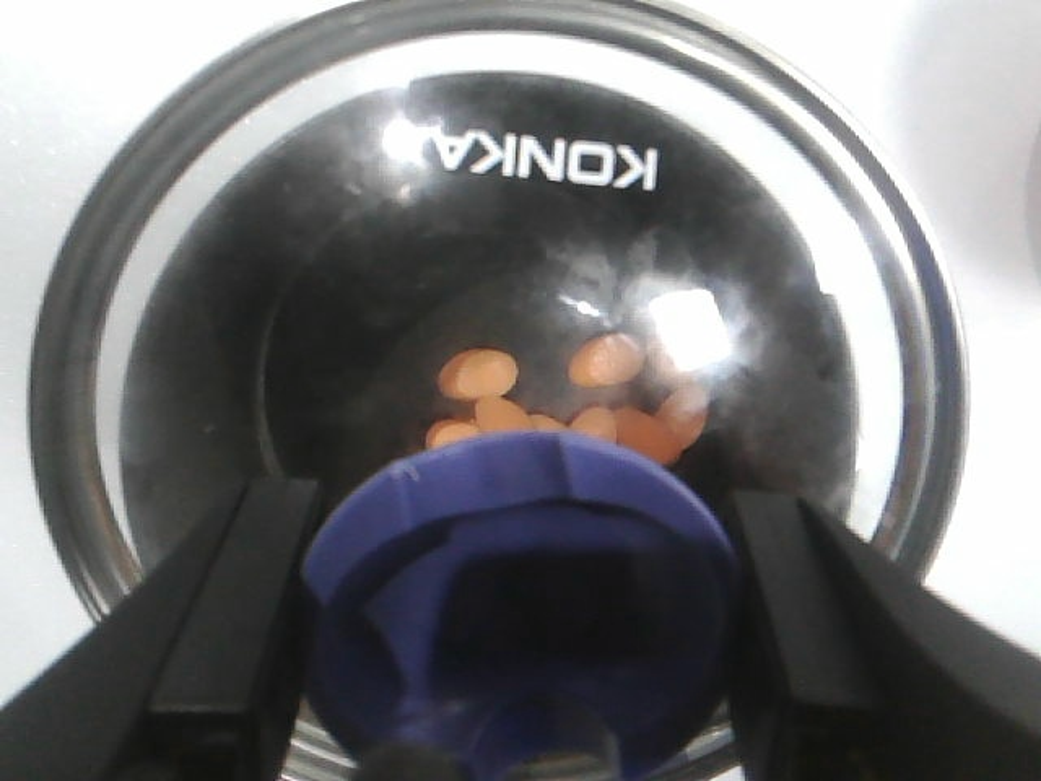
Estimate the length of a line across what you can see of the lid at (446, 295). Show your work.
Real size ≈ 15.7 cm
Endpoints: (41, 317), (937, 269)
Apparent size = √((937 - 41)² + (317 - 269)²) = 897 px
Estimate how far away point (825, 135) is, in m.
0.15
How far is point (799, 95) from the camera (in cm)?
14.6
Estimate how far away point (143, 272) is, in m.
0.14
